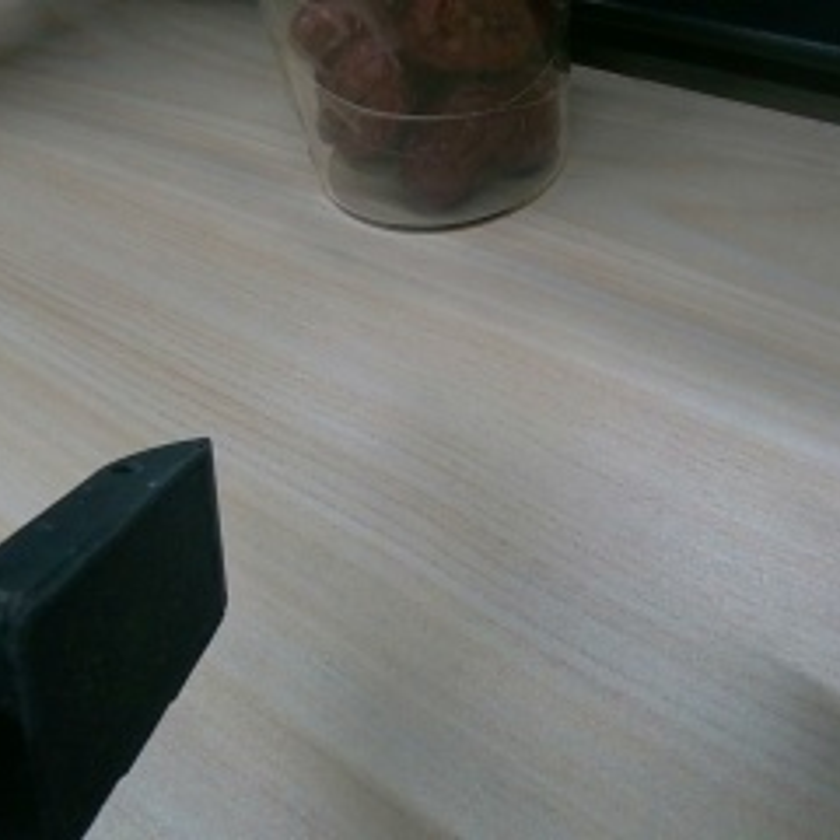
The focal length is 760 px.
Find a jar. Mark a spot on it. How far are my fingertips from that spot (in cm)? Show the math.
Where the fingertips would meet: at (556, 463), depth ≈ 11.2 cm
Jar: at (428, 78), depth ≈ 15.7 cm
Ahead = object depth - fingertip depth = 15.7 - 11.2 = 4.5 cm
Right of the fingertips ≈ -2.3 cm
Down from the fingertips ≈ -7.7 cm
Distance = √(ahead² + right² + down²) = √(4.5² + (-2.3)² + (-7.7)²) = 9.2 cm
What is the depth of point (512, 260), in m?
0.173
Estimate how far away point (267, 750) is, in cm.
11.1
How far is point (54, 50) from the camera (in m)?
0.259
